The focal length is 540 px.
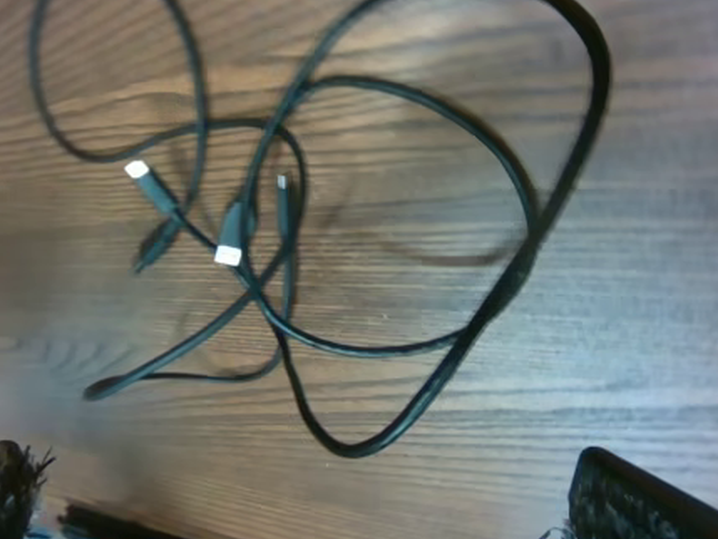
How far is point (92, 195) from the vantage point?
0.32m

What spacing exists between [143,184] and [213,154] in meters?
0.05

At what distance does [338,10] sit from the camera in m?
0.22

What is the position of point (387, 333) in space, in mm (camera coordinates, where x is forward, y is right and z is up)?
(282, 14, -33)

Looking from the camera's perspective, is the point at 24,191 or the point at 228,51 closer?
the point at 228,51

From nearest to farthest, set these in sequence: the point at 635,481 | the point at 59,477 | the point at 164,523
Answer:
the point at 635,481, the point at 164,523, the point at 59,477

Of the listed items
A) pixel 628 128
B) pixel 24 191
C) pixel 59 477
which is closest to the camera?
pixel 628 128

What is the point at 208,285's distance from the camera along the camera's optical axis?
0.31m

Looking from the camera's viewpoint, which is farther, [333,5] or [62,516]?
[62,516]

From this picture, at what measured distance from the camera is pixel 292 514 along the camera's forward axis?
1.266ft

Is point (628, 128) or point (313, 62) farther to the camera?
point (313, 62)

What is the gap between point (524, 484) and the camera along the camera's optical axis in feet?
0.96

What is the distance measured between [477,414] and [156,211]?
0.21 m

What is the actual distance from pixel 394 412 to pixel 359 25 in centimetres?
19.8

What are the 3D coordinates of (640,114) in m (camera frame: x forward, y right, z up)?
(0.199, 0.098, 0.054)

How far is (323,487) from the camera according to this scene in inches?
14.08

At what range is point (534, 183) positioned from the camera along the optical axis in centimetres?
22.2

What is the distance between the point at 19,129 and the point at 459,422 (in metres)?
0.31

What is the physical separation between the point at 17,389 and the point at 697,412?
503 mm

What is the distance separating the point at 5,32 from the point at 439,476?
34.9 centimetres

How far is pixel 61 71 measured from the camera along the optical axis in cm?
28.2

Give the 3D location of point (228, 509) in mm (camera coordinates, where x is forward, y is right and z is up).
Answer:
(416, -103, -189)

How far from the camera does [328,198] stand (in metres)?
0.26
